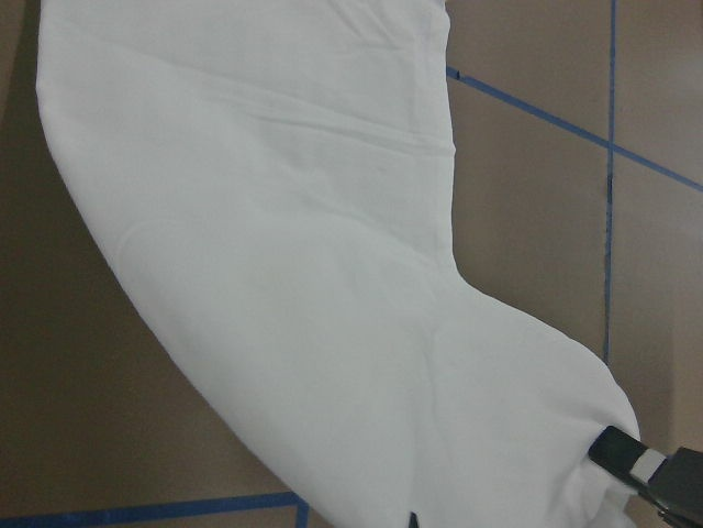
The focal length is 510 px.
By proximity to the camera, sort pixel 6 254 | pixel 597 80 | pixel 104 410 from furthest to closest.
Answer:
1. pixel 597 80
2. pixel 104 410
3. pixel 6 254

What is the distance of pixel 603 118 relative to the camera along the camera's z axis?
25.15 inches

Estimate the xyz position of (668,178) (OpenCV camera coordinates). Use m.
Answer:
(0.445, -0.124, 0.716)

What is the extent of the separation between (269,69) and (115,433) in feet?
0.914

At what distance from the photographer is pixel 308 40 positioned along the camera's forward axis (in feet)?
1.350

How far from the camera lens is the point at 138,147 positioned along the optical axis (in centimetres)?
32.8

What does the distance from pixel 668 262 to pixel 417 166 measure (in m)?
0.454

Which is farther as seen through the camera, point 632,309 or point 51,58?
point 632,309

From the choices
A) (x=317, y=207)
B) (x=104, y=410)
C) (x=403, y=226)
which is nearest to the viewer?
(x=104, y=410)

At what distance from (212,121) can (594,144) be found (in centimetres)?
47.7

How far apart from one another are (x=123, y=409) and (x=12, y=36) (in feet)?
0.782

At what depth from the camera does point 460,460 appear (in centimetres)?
40.5

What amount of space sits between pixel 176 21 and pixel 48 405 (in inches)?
10.45

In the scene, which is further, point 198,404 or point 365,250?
point 365,250

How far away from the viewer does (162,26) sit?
0.350 m

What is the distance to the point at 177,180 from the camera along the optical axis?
336mm

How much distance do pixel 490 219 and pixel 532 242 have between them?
6.6 centimetres

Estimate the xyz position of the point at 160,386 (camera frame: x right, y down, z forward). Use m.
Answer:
(-0.127, 0.079, 0.340)

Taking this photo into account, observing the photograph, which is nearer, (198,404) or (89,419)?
(89,419)

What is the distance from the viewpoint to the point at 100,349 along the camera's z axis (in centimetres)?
32.2

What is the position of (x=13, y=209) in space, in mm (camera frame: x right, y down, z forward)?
(-200, -34, 302)

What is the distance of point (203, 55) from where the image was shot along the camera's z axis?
365 millimetres

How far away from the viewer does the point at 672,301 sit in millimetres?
701
